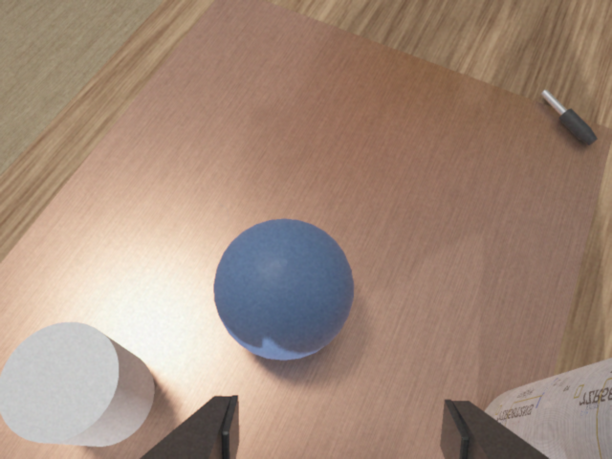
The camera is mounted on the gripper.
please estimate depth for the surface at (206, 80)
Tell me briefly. About 28.0 cm from the camera.
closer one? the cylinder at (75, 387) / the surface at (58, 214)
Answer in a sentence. The nearer one is the cylinder at (75, 387).
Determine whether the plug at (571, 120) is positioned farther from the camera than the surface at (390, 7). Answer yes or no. no
